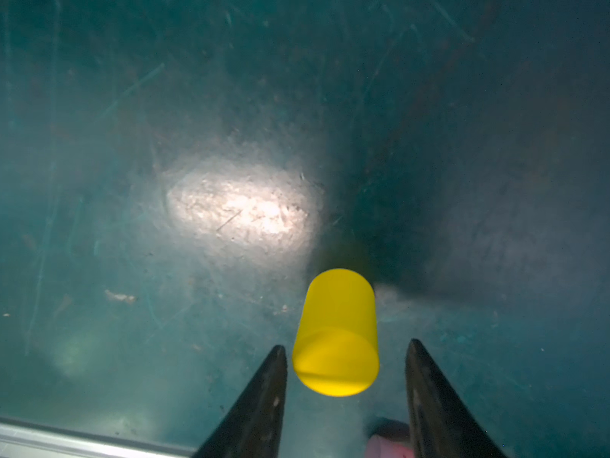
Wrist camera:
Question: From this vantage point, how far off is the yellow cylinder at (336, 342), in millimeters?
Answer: 82mm

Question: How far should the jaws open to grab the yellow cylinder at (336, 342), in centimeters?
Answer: 2.8cm

